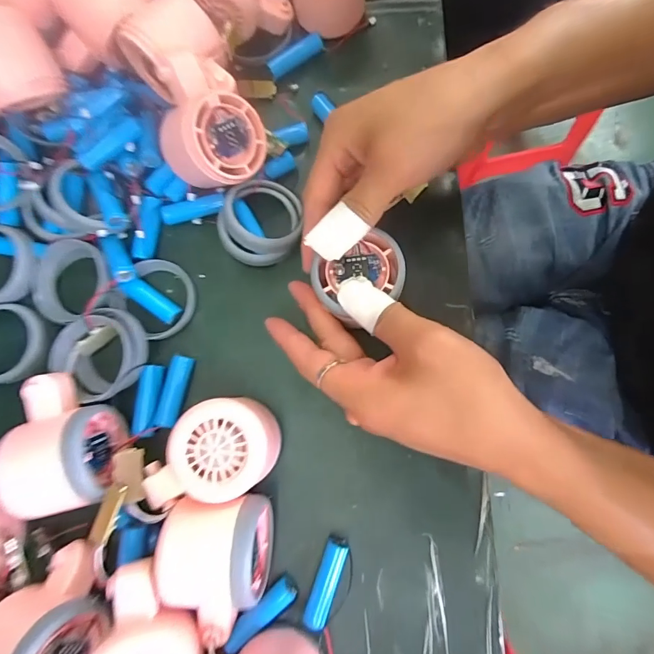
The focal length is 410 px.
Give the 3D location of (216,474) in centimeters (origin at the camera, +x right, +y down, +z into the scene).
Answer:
(-6.3, 8.5, 24.2)

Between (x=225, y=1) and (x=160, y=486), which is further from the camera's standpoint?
(x=225, y=1)

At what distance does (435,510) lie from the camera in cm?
27.3

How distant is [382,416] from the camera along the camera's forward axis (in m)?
0.219

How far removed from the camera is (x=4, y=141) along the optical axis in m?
0.315

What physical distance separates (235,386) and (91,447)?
9.4 centimetres

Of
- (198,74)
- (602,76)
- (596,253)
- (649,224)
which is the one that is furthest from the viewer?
(596,253)

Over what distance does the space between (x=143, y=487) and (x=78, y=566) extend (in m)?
0.059

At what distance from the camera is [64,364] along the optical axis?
297mm

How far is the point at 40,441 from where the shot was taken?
0.858 ft

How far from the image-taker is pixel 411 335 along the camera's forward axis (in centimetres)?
21.2

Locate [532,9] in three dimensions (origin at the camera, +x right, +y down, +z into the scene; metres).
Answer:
(0.273, -0.420, 0.528)

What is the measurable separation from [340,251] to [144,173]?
0.176 metres

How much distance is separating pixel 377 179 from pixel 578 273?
11.64 inches

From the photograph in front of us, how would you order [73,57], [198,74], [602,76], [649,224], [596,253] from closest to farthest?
[602,76] → [198,74] → [73,57] → [649,224] → [596,253]

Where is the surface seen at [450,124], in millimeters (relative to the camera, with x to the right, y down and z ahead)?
(65, -107, 213)

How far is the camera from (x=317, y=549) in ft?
0.905

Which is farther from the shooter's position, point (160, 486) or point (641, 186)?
point (641, 186)

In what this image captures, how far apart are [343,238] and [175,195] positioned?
5.98 inches

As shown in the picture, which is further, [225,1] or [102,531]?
[225,1]

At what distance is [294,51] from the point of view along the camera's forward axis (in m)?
0.330

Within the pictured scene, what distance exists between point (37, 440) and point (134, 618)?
0.118 m

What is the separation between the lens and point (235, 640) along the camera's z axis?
257 millimetres
